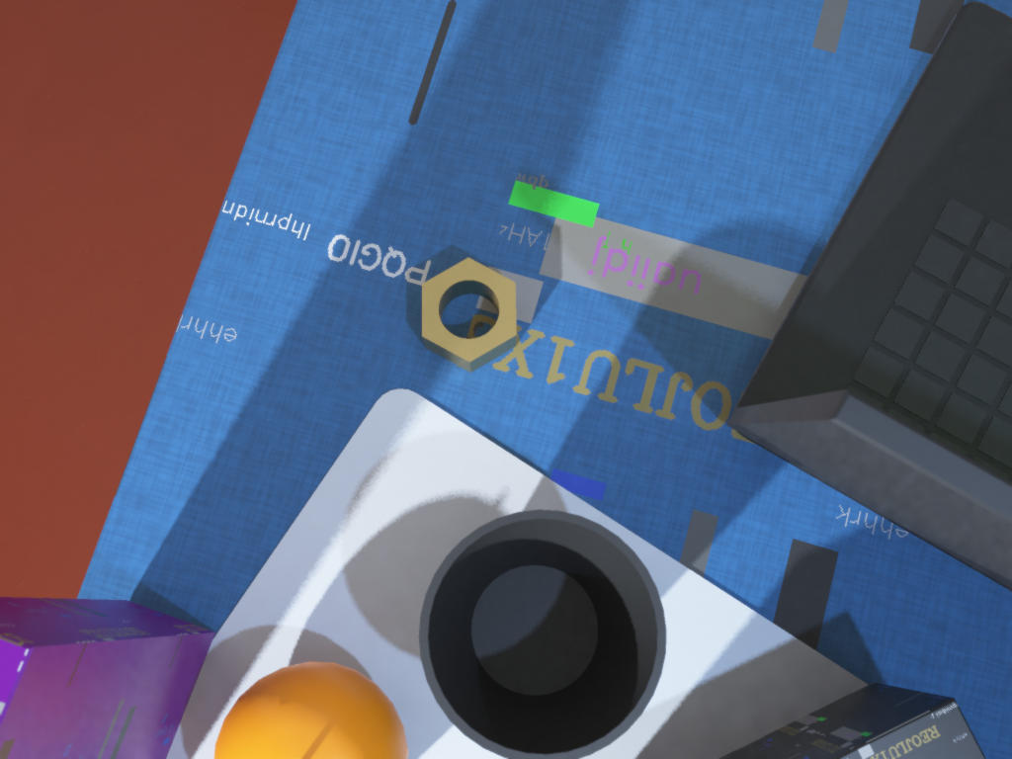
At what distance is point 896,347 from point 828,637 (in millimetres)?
122

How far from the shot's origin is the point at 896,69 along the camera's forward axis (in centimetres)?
49.0

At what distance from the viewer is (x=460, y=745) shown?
0.428 metres

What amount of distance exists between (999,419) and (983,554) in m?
0.108

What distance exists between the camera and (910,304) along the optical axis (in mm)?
454

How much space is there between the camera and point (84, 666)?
0.303 m

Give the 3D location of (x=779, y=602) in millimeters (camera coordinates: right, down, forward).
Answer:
(111, 90, 441)

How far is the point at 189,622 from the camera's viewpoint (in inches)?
17.25

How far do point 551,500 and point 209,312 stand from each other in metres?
0.166

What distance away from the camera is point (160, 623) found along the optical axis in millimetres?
402

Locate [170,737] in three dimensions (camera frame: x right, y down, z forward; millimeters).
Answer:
(-130, 139, 421)

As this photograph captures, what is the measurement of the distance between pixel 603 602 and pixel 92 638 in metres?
0.190

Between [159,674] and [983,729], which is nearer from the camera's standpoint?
[159,674]

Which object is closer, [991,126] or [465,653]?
[465,653]

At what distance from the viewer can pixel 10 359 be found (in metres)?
1.261

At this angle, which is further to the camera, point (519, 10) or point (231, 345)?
point (519, 10)

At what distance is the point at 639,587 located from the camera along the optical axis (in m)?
0.365
